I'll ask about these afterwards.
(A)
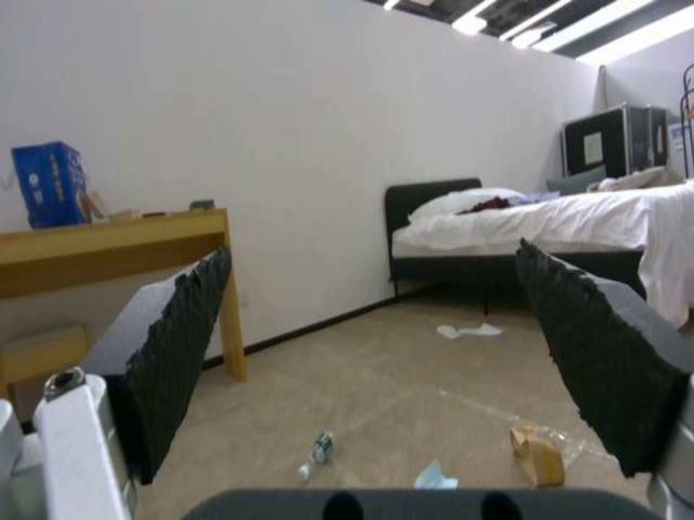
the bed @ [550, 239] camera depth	2.10 metres
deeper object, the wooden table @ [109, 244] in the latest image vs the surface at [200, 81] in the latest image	The surface at [200, 81] in the latest image
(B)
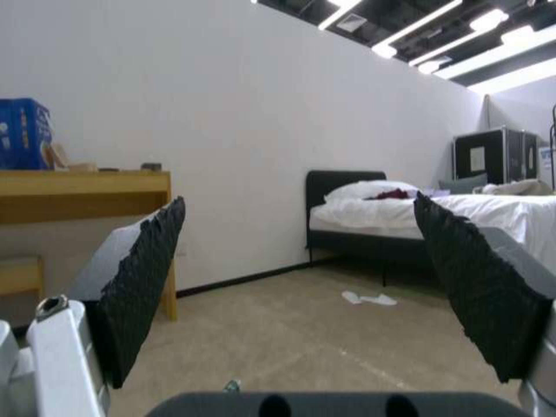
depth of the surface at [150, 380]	1.31 metres
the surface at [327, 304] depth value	2.07 metres
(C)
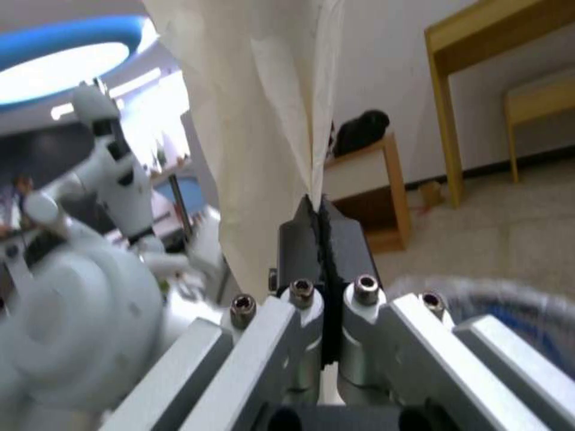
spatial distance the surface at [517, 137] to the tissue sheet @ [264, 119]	2.26 metres
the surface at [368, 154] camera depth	1.49 metres
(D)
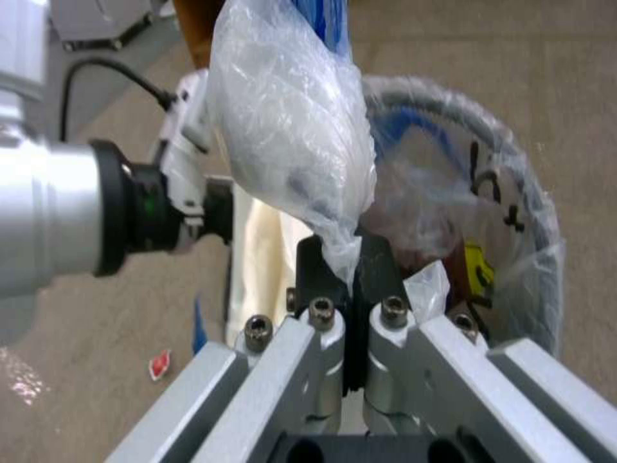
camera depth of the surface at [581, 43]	0.96 metres
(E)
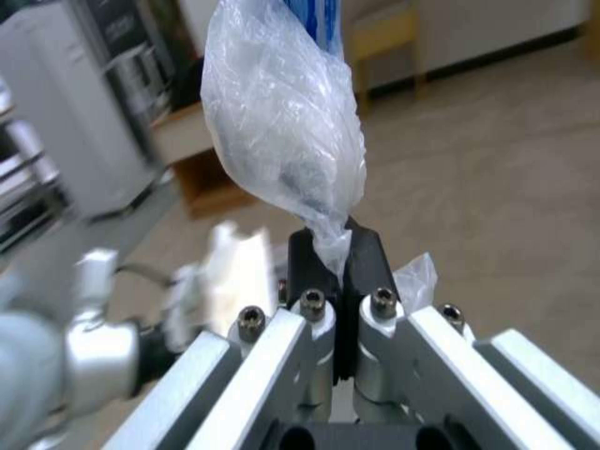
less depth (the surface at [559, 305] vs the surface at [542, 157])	The surface at [559, 305]
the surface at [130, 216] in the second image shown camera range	2.23 metres
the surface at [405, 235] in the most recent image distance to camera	1.01 metres
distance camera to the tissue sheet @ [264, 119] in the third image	0.15 metres
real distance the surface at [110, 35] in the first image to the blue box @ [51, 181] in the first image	0.89 metres
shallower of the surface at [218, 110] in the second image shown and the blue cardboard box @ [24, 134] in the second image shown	The blue cardboard box @ [24, 134] in the second image shown
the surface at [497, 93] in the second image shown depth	5.56 metres
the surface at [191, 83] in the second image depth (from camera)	2.50 metres
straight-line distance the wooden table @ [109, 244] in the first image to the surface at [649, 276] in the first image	2.67 metres
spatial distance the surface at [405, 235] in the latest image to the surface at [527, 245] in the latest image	0.33 metres
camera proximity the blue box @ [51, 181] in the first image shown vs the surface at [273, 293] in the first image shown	The blue box @ [51, 181] in the first image shown
